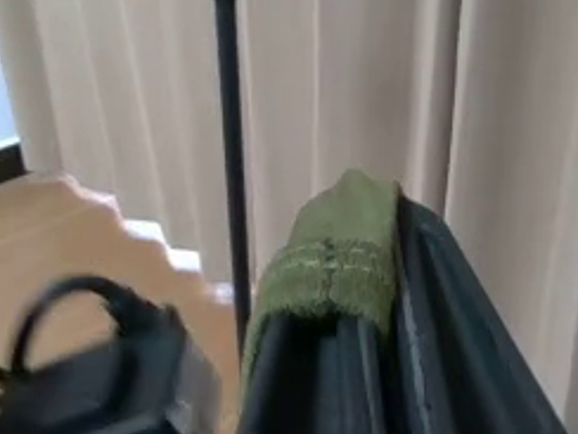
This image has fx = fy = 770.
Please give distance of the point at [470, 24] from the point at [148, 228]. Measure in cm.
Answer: 96.3
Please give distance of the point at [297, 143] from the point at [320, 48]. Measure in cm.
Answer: 22.3
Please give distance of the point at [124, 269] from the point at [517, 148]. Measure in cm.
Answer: 98.6
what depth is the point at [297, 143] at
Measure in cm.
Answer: 107.3
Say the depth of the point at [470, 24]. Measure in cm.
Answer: 74.3
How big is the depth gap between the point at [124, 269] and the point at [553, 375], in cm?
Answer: 67.3
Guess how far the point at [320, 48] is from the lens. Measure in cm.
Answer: 86.9
